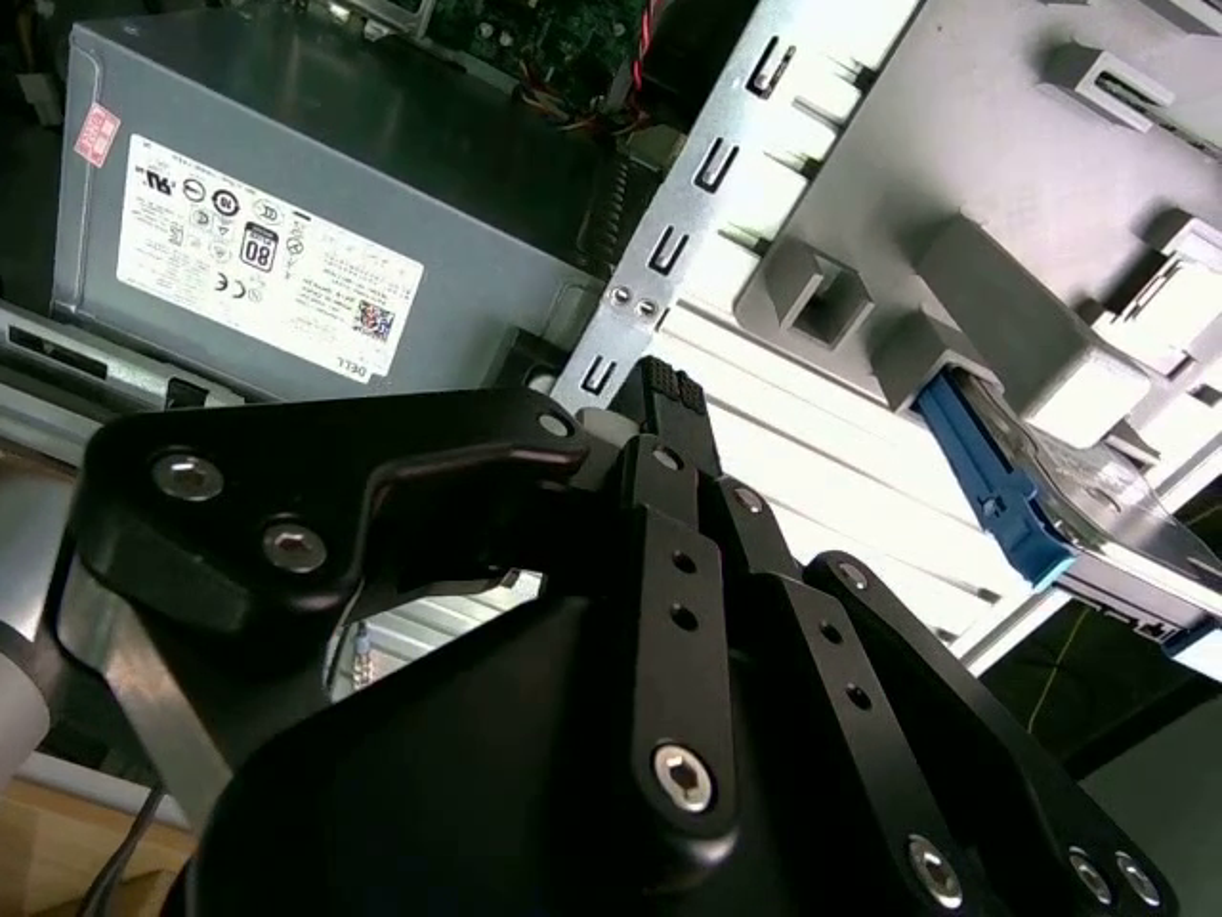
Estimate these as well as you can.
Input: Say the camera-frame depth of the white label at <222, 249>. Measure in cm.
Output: 20.1 cm
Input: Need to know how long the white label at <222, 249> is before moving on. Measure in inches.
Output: 3.0 in
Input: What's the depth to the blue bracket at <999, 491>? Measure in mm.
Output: 268 mm
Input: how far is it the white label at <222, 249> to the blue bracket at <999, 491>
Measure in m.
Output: 0.261 m
